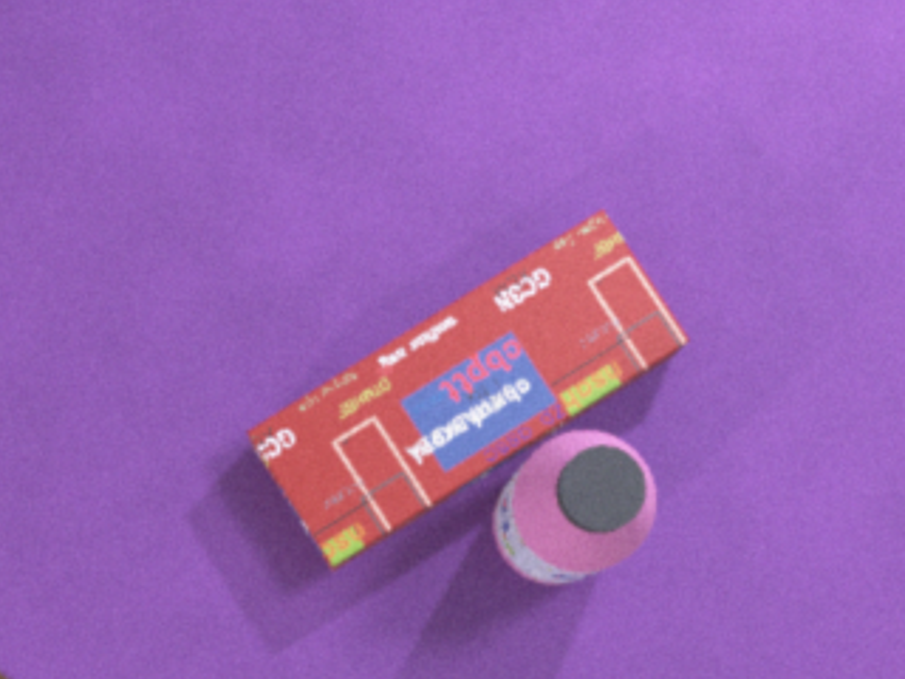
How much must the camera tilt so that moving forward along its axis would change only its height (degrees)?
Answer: 12°
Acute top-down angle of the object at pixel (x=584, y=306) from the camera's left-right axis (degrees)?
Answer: 33°
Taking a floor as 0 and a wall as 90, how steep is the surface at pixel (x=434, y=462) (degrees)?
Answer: 0°
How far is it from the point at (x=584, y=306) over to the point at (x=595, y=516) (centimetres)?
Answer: 14.1 cm
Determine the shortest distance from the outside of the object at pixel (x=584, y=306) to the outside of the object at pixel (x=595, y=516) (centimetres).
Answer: 0.7 cm
